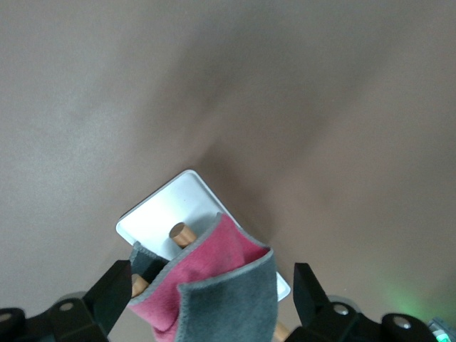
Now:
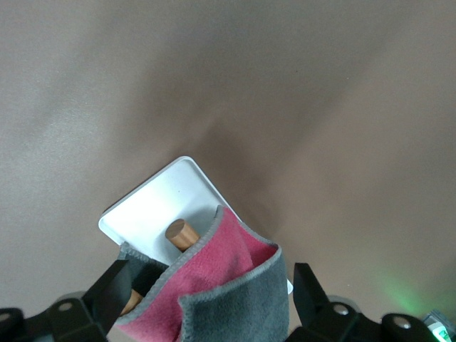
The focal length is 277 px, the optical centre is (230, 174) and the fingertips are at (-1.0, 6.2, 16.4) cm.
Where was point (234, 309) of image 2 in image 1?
[224, 297]
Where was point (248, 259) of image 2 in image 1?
[240, 258]
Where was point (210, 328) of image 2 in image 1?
[203, 310]
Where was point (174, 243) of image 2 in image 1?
[176, 242]
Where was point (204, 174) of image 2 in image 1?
[206, 186]
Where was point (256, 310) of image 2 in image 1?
[245, 300]
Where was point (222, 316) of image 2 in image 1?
[213, 302]
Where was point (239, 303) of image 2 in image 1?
[229, 293]
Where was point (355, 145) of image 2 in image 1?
[349, 158]
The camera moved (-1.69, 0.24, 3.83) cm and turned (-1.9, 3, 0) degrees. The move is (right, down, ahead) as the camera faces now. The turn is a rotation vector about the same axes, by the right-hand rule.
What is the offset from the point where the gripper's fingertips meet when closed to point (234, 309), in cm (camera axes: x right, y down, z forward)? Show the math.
In image 1: (224, 297)
Lens distortion: small
Corrected for the turn = (224, 297) rotated by (1.9, -3, 0) degrees = (210, 286)
Shift in x = 210 - 234 = -24 px
Pixels from centre = 210 - 230 = -20 px
Depth = (focal length * move right - pixels from centre * move ahead) / shift = (277 * (-1.69) - (-20) * 3.83) / (-24) = (-468.13 - (-76.6)) / (-24) = -391.53 / (-24) = 16.3 cm
Right of the camera = (x - centre x) * depth / focal length = (234 - 230) * 16.3 / 277 = 0.2 cm
Down from the camera = (y - centre y) * depth / focal length = (309 - 174) * 16.3 / 277 = 7.9 cm
Offset = (right, down, depth) - fingertips = (0.2, 7.9, 16.3) - (-1.0, 6.2, 16.4) = (1.2, 1.7, -0.1) cm
Would closing now pinch that exact spot? no
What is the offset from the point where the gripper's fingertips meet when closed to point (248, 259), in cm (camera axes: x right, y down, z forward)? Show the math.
In image 1: (240, 258)
Lens distortion: small
Corrected for the turn = (240, 258) rotated by (1.9, -3, 0) degrees = (225, 248)
Shift in x = 225 - 248 = -23 px
Pixels from centre = 225 - 230 = -5 px
Depth = (focal length * move right - pixels from centre * move ahead) / shift = (277 * (-1.69) - (-5) * 3.83) / (-23) = (-468.13 - (-19.15)) / (-23) = -448.98 / (-23) = 19.5 cm
Right of the camera = (x - centre x) * depth / focal length = (248 - 230) * 19.5 / 277 = 1.3 cm
Down from the camera = (y - centre y) * depth / focal length = (259 - 174) * 19.5 / 277 = 6.0 cm
Offset = (right, down, depth) - fingertips = (1.3, 6.0, 19.5) - (-1.0, 6.2, 16.4) = (2.3, -0.2, 3.1) cm
Would closing now pinch that exact spot? no
